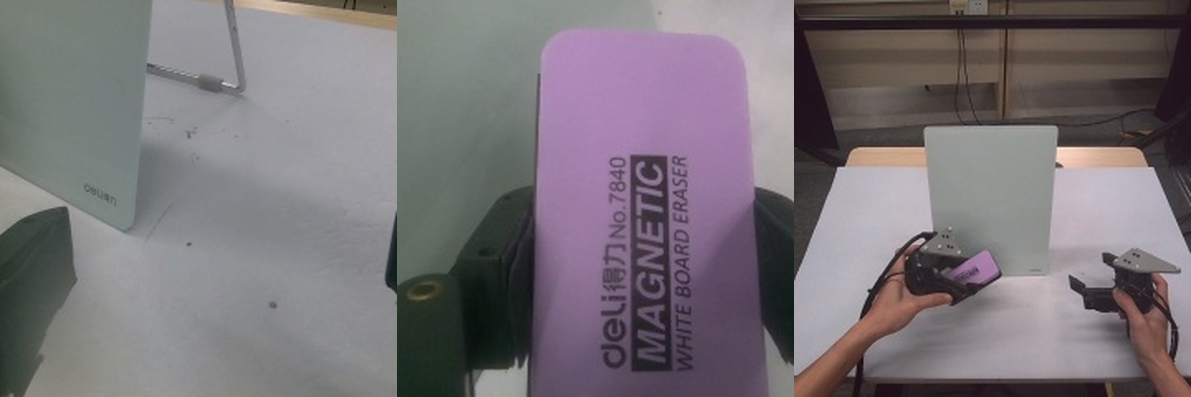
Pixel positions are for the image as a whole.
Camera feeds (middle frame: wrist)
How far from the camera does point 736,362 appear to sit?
0.074 m

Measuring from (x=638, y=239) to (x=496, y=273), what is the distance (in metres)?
0.027

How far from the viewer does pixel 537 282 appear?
2.91 inches

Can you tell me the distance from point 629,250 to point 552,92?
3.5cm

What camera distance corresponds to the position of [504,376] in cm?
14.1

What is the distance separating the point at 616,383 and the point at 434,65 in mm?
201

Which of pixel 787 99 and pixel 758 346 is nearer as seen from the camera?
pixel 758 346

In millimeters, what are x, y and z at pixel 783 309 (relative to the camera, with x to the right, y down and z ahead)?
(34, 20, 71)

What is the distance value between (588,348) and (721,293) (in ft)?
0.088

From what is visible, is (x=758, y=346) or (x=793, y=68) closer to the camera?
(x=758, y=346)

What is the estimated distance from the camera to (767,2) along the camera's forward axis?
24.6 cm

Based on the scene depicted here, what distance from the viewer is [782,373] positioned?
0.474 ft

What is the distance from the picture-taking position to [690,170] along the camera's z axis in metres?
0.079

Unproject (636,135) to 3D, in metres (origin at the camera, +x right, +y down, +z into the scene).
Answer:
(0.008, -0.013, 0.080)

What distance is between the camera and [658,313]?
0.074 metres

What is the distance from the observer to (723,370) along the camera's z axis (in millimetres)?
73

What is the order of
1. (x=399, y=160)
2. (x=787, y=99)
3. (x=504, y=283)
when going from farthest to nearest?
(x=787, y=99) → (x=399, y=160) → (x=504, y=283)

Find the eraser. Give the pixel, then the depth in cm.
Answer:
[643, 238], 7.6 cm
